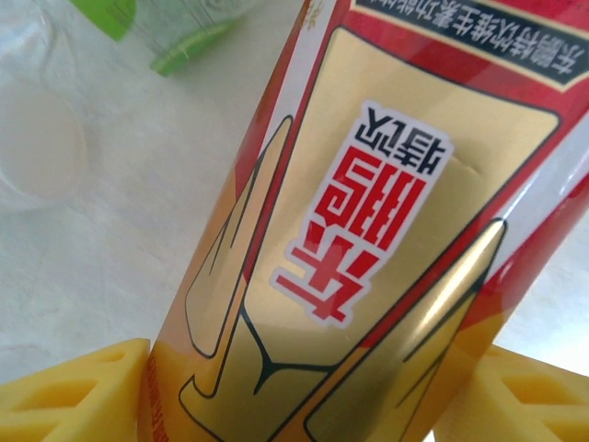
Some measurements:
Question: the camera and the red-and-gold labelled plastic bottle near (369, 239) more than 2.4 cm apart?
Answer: yep

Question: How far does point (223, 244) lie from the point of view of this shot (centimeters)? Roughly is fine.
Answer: It's 7 cm away.

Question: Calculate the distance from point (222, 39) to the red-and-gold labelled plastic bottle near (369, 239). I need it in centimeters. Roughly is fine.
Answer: It's about 10 cm.

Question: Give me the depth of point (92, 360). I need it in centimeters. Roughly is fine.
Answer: It's 8 cm away.

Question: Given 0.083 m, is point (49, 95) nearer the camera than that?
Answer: nope

